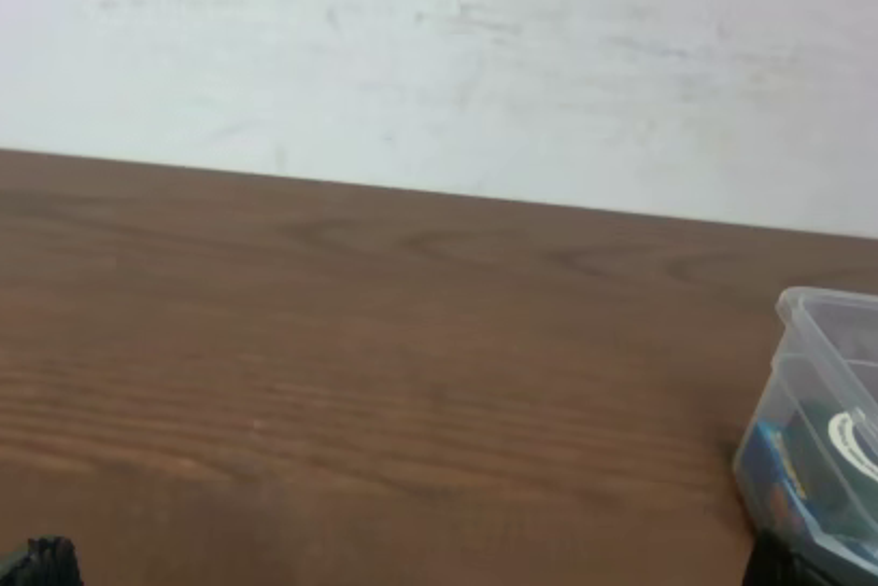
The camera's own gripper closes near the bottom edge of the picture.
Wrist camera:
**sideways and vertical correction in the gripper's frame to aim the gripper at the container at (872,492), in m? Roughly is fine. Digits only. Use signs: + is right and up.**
[+0.18, -0.10]

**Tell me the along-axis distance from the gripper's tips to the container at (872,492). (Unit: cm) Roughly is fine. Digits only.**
14

